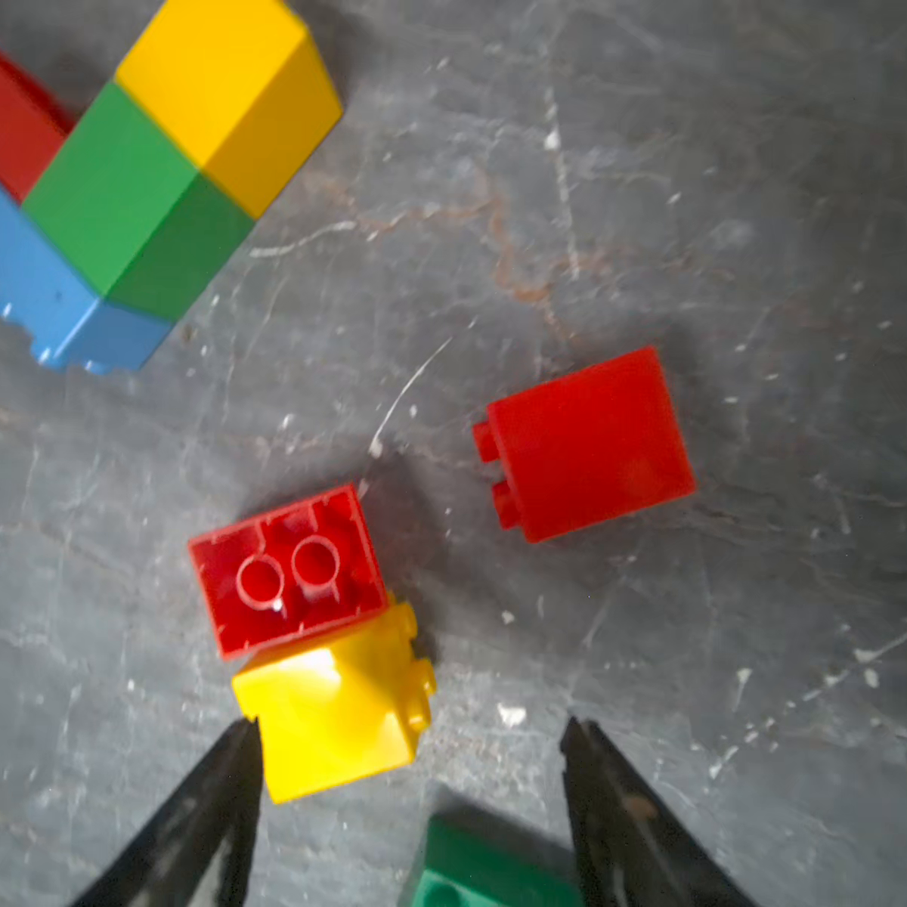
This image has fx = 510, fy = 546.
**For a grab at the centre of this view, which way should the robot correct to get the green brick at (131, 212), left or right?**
left

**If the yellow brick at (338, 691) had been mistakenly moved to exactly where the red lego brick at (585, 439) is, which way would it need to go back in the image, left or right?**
left

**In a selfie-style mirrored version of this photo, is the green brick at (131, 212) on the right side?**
yes

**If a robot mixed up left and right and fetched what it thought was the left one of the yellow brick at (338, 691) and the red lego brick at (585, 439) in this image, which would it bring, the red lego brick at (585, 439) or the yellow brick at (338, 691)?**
the red lego brick

